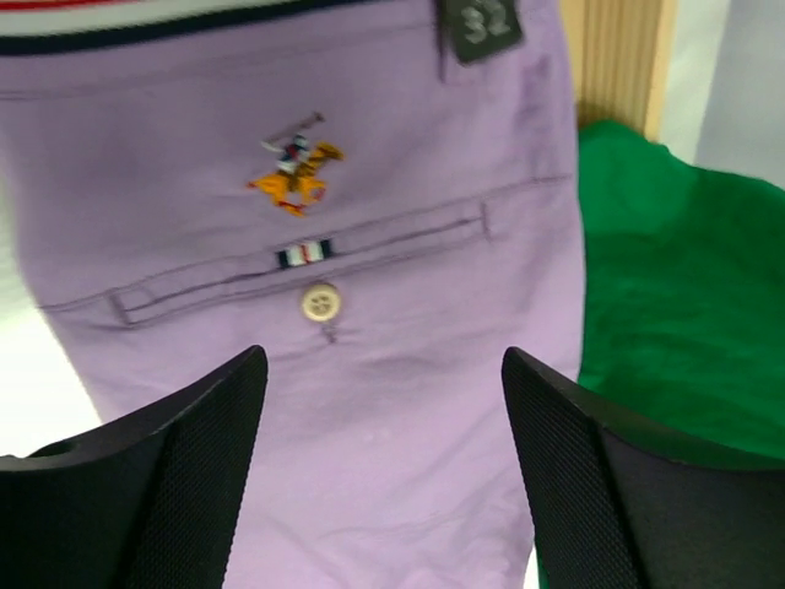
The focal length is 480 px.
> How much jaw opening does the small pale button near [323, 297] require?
1.4 cm.
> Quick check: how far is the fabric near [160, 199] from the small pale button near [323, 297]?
6.5 cm.
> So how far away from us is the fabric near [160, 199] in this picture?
14.6 cm.
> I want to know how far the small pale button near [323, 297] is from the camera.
18.2 cm.
